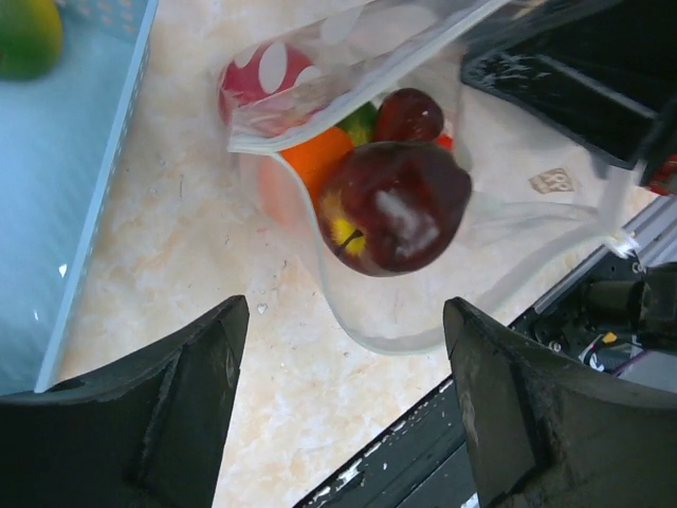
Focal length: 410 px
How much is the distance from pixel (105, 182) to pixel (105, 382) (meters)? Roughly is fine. Roughly 0.20 m.
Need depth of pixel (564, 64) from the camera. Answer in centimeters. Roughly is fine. 15 cm.
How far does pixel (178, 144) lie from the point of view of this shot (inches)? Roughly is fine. I'd estimate 13 in.
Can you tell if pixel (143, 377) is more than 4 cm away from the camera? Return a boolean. True
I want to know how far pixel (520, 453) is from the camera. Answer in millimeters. Maybe 84 mm.
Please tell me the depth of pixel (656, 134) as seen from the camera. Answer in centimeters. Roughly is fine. It's about 14 cm away.
